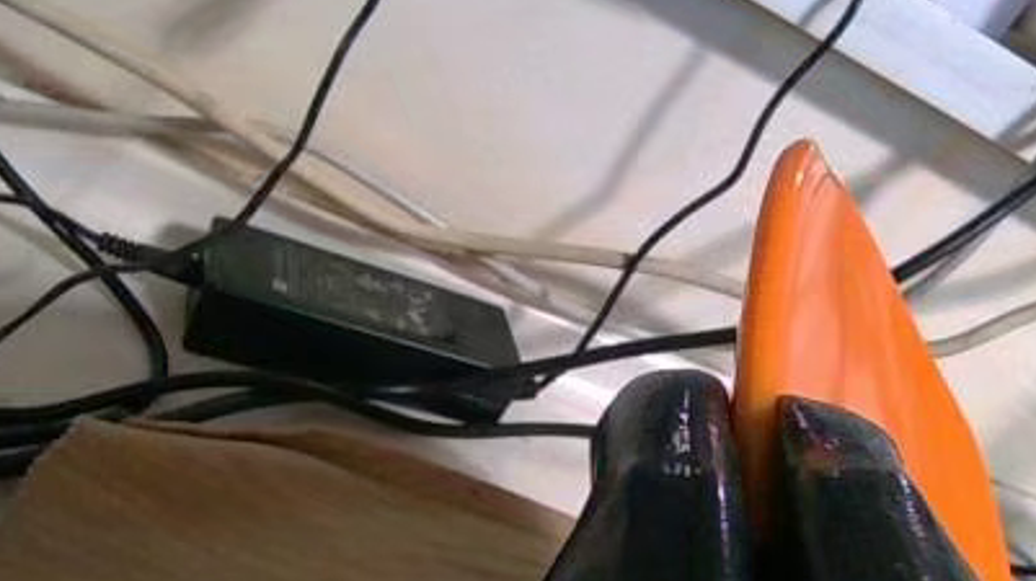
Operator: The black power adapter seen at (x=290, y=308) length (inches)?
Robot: Best guess, 5.2 inches.
